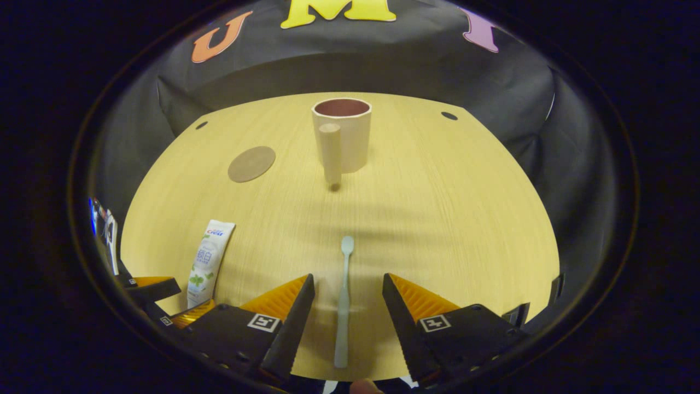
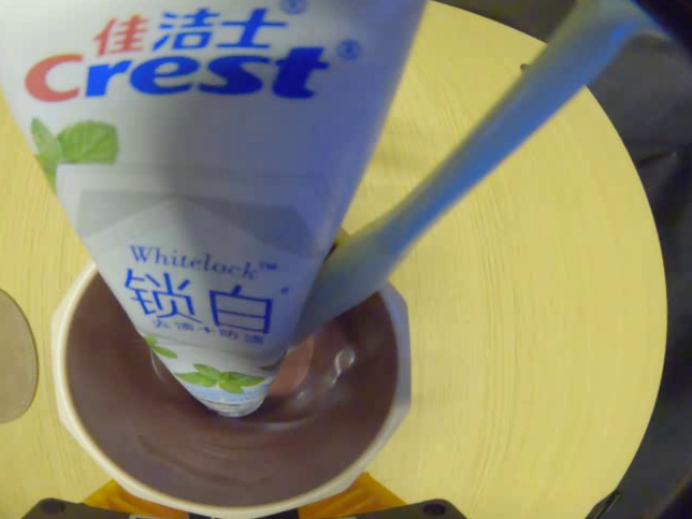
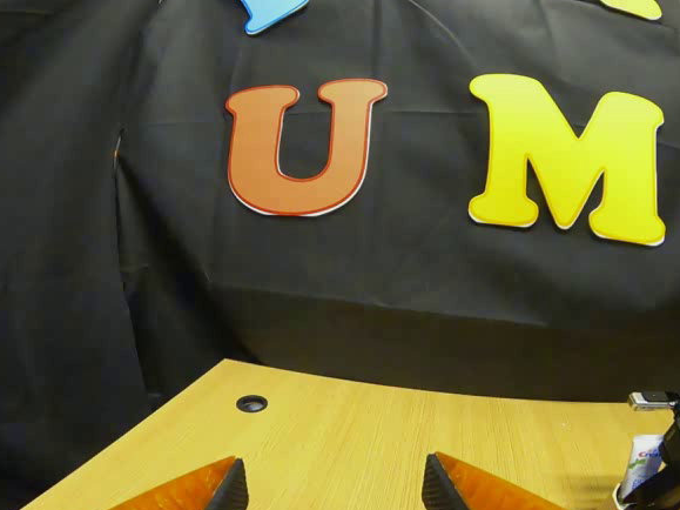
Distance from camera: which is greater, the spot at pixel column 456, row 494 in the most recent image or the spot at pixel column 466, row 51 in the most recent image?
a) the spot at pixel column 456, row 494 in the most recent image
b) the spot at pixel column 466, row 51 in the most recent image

b

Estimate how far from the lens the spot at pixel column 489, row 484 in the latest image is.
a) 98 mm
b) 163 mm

a

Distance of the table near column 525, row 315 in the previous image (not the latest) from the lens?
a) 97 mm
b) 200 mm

b

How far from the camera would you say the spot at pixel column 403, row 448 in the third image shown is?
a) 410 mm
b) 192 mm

a

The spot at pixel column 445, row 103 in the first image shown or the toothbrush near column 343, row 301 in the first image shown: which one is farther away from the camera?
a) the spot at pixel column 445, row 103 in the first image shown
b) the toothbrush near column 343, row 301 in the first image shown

a

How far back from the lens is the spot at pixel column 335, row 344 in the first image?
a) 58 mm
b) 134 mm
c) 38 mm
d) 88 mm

b

